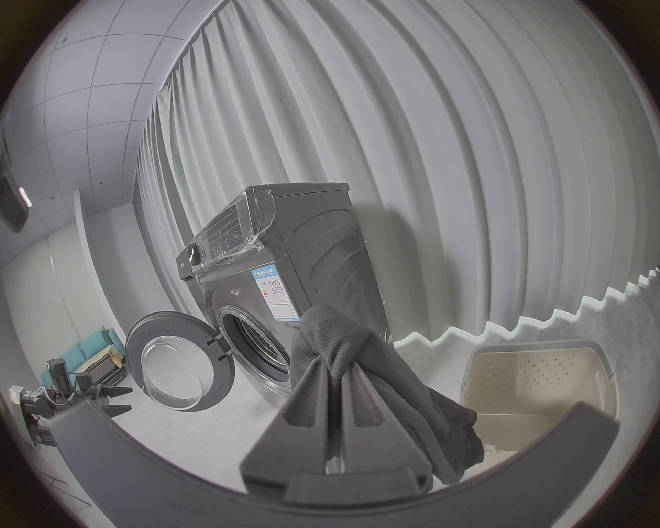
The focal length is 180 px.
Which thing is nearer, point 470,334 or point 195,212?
point 470,334

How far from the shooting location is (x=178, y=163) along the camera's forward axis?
3.819ft

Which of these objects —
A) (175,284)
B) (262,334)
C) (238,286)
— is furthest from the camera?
(175,284)

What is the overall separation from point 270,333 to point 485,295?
875 mm

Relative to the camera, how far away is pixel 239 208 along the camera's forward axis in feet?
0.886

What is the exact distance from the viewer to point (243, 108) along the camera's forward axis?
2.497 feet

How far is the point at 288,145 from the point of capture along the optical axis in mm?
735

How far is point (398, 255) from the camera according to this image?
2.635 ft

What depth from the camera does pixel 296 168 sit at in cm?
77.7

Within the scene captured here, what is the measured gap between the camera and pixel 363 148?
27.31 inches

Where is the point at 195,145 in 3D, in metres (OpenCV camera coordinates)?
(-1.063, -0.928, 1.025)

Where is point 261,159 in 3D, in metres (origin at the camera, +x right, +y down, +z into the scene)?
(-0.378, -0.563, 0.847)

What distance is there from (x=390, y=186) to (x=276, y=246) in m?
0.588

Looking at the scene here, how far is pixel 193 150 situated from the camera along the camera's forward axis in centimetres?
104.5

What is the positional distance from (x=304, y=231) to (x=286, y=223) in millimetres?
47

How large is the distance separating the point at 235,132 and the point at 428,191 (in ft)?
3.793

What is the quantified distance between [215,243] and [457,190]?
0.798 metres

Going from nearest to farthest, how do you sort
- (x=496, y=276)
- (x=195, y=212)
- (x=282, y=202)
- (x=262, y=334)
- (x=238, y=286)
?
(x=282, y=202) → (x=238, y=286) → (x=262, y=334) → (x=496, y=276) → (x=195, y=212)

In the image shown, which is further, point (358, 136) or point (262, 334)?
point (358, 136)

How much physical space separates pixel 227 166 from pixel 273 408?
1.489 meters

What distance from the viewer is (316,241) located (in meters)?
0.377

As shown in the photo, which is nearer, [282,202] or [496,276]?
[282,202]

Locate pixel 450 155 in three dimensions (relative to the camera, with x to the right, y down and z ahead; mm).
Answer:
(438, -398, 521)
